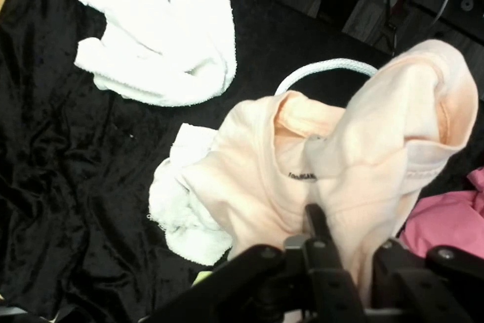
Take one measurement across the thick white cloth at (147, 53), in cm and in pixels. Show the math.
Actual size ≈ 22.6 cm
Edges: (77, 53), (235, 53)
Size in pixels = 235 − 77 = 158 px
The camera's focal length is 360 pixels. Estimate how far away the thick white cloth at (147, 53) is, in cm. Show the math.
Depth = focal length × actual size ÷ size in pixels = 360 × 22.6 ÷ 158 = 51.5 cm
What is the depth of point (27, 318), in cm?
130.9
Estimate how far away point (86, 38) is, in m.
0.549
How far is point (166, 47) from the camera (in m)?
0.515
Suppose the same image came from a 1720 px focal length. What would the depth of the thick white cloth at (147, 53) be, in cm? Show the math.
Depth = focal length × actual size ÷ size in pixels = 1720 × 22.6 ÷ 158 = 246.0 cm
